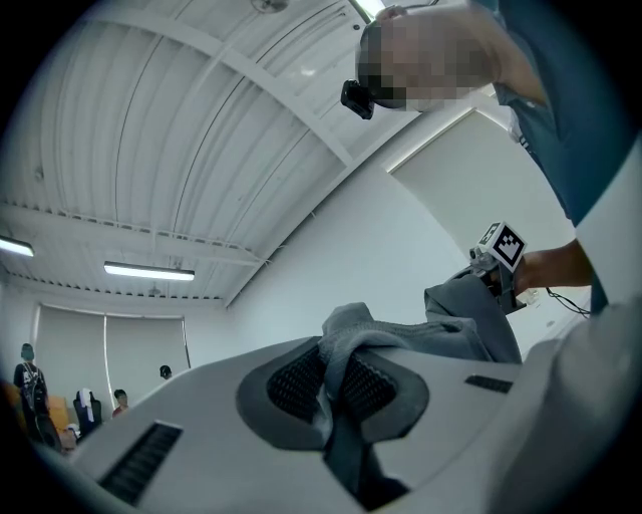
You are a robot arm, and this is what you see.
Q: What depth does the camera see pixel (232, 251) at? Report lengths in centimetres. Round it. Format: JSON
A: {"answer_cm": 193}
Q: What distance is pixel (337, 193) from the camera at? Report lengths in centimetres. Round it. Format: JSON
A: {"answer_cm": 167}
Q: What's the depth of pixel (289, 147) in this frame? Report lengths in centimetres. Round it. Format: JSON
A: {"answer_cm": 120}
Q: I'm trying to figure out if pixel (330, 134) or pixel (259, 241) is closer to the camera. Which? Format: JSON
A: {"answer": "pixel (330, 134)"}
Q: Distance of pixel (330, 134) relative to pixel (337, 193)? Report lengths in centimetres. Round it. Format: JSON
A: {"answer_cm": 67}
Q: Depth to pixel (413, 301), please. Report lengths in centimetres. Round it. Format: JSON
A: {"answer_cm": 110}
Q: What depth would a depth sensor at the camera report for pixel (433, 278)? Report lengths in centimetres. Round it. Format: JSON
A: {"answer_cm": 102}
